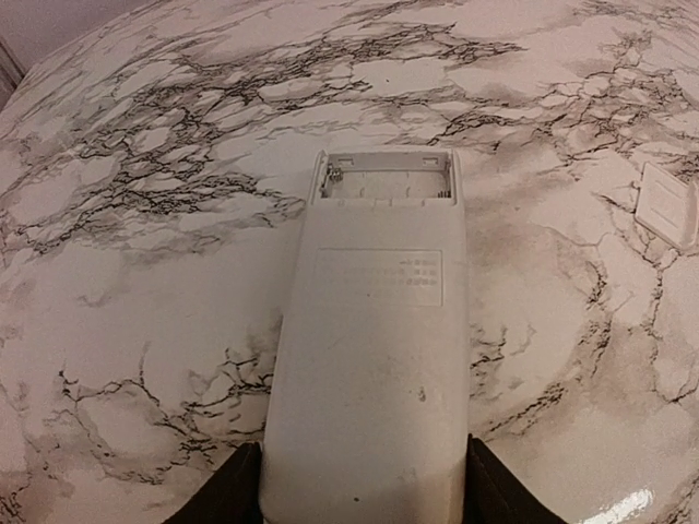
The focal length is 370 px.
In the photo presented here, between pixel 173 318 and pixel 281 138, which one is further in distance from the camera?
pixel 281 138

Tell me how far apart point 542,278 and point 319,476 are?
10.9cm

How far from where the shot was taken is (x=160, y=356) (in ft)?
0.437

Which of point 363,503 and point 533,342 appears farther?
point 533,342

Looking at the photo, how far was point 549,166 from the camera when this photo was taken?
6.25 inches

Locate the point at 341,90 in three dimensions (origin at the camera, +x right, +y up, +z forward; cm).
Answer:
(-0.9, 10.4, 19.6)

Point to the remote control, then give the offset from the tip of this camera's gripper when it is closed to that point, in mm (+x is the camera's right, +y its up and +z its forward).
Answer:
(377, 329), offset (4, 38, 3)

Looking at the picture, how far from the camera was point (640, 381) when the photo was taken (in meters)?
0.110

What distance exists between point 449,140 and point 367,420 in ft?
0.455

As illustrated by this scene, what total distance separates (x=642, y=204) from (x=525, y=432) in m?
0.126

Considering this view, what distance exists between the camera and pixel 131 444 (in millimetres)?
117

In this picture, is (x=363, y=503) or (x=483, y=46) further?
(x=483, y=46)

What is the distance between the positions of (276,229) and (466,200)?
0.083 meters

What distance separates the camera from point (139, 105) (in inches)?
8.59

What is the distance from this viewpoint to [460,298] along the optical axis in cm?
9.9

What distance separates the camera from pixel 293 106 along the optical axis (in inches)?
7.58

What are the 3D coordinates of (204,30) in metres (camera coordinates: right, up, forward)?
(-0.136, 0.215, 0.264)

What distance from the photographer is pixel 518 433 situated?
0.109 meters
